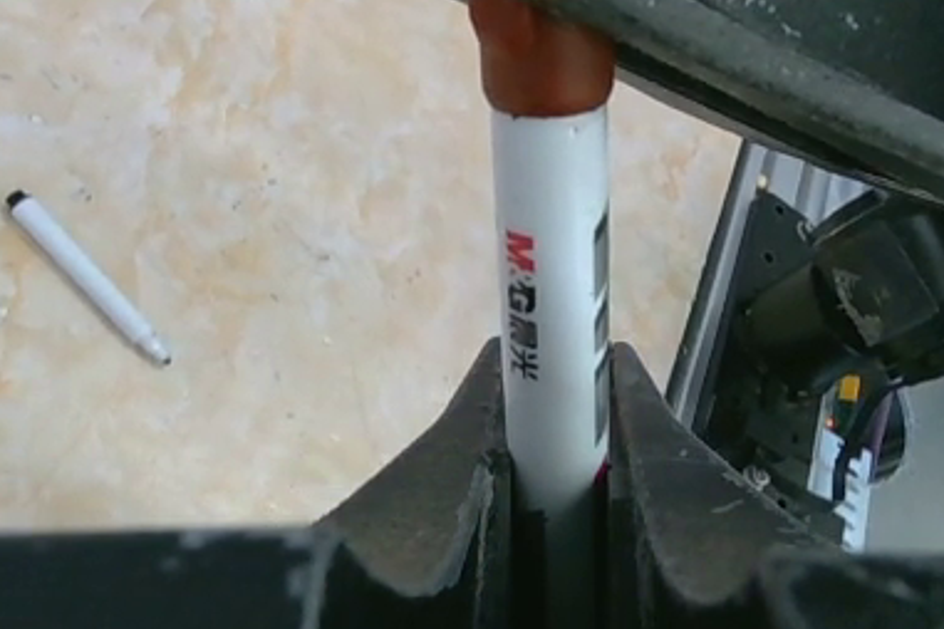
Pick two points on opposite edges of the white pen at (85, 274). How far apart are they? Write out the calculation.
Actual size ~ 8.4 cm
Edges: (11, 194), (167, 363)
Size in the image = sqrt((167 - 11)**2 + (363 - 194)**2) = 230 px
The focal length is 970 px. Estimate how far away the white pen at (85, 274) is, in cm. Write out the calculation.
Depth = focal length * actual size / size in the image = 970 * 8.4 / 230 = 35.4 cm
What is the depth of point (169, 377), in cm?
36.3
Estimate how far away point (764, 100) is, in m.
0.079
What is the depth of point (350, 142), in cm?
45.4
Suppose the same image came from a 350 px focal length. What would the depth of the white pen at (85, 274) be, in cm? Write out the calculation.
Depth = focal length * actual size / size in the image = 350 * 8.4 / 230 = 12.8 cm
